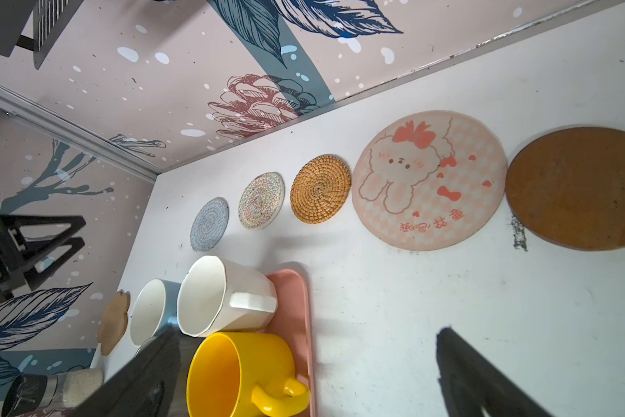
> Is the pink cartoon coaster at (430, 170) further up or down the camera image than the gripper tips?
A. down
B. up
B
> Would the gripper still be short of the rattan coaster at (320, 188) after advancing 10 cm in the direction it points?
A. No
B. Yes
B
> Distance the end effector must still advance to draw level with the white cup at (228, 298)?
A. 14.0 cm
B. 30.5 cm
A
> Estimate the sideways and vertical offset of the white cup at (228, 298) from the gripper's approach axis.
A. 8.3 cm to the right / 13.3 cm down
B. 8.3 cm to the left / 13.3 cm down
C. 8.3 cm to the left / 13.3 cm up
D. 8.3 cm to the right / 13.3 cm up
B
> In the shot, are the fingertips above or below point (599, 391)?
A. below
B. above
B
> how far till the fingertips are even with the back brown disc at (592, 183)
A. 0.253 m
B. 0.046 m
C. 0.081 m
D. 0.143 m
D
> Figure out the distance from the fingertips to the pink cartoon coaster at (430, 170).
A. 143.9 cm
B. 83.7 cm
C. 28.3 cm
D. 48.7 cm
C
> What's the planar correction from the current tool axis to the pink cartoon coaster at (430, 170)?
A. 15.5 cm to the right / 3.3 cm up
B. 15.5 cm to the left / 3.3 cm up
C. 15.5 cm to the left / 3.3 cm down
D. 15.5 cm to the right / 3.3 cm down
D
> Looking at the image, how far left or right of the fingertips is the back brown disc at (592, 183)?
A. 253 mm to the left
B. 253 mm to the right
B
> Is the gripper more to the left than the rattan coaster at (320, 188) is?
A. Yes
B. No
A
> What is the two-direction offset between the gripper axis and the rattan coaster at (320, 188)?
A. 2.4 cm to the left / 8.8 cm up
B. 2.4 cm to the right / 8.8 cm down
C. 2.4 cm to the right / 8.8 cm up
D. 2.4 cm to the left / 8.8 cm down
B
